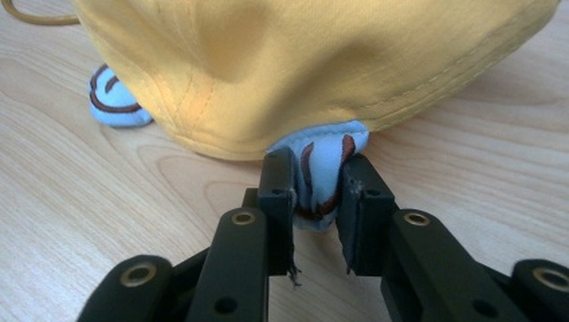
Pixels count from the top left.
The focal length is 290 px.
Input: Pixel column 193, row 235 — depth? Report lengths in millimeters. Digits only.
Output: 122
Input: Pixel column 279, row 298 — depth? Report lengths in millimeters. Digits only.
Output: 107
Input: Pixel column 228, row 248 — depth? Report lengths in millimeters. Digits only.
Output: 60
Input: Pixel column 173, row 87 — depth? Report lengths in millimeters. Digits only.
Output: 122
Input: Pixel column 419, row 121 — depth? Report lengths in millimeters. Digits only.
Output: 145
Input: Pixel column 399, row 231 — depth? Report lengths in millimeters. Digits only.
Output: 66
